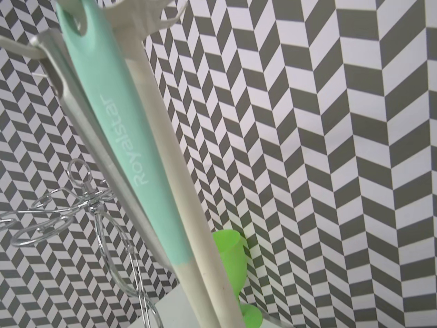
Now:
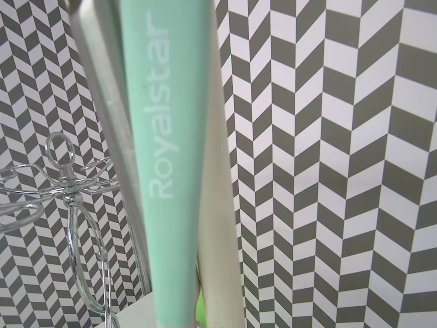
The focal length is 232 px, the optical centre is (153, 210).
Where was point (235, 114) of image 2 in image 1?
[219, 103]
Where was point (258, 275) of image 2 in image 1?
[271, 241]
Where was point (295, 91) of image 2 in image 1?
[262, 71]
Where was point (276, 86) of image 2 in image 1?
[246, 70]
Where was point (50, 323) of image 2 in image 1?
[102, 319]
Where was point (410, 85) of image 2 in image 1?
[354, 42]
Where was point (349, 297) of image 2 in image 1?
[352, 243]
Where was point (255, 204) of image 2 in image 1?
[254, 178]
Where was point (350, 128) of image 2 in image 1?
[315, 92]
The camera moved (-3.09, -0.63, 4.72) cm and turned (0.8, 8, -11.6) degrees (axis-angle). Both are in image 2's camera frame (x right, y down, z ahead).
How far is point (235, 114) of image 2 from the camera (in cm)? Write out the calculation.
In image 1: (219, 103)
Lens distortion: small, but non-square pixels can throw off triangulation
Estimated depth ~ 29.5 cm
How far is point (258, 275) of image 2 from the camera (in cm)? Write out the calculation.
In image 1: (271, 241)
Lens distortion: small, but non-square pixels can throw off triangulation
Estimated depth ~ 34.3 cm
